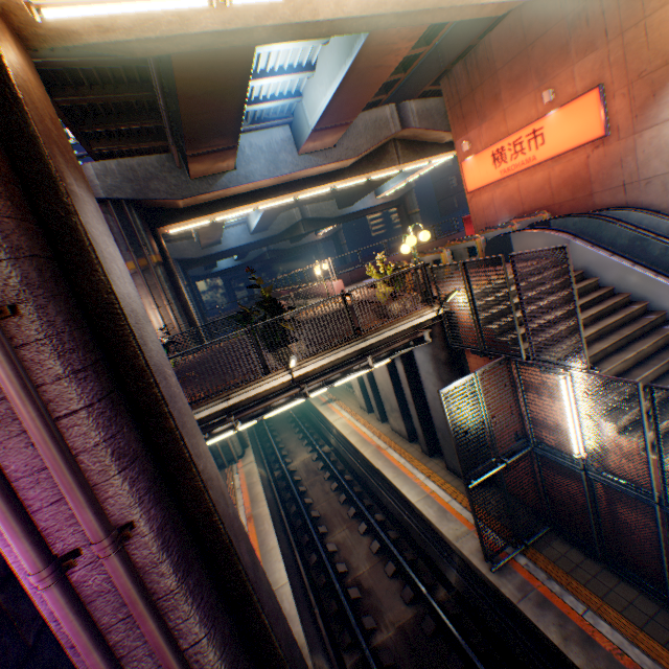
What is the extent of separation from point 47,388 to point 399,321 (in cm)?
747

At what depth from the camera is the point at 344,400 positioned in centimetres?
2077

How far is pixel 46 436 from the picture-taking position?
3.07 meters

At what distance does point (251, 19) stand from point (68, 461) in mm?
6945

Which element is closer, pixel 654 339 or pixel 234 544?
pixel 234 544

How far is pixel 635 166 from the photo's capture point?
11.3 metres

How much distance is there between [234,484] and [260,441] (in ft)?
22.0

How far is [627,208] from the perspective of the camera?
11.8 m

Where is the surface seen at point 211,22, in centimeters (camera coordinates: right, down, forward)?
(-196, -498, 534)

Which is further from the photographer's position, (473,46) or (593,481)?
(473,46)

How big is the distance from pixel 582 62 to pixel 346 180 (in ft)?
37.2

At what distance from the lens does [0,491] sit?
300 cm

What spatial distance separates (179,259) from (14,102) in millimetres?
35268

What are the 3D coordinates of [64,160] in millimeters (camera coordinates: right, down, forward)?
(-3440, -2215, 4258)

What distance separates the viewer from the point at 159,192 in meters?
15.1

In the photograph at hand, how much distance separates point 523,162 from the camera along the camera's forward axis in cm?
1448

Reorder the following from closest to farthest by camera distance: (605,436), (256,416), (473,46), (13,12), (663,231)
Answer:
(13,12), (605,436), (256,416), (663,231), (473,46)

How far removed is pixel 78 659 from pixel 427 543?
956cm

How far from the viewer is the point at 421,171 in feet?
113

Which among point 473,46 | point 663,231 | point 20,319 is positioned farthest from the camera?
point 473,46

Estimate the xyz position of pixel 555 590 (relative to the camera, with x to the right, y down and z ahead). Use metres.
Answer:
(4.89, 5.65, 7.40)

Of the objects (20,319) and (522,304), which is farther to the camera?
(522,304)

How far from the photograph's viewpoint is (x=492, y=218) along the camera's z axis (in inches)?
675
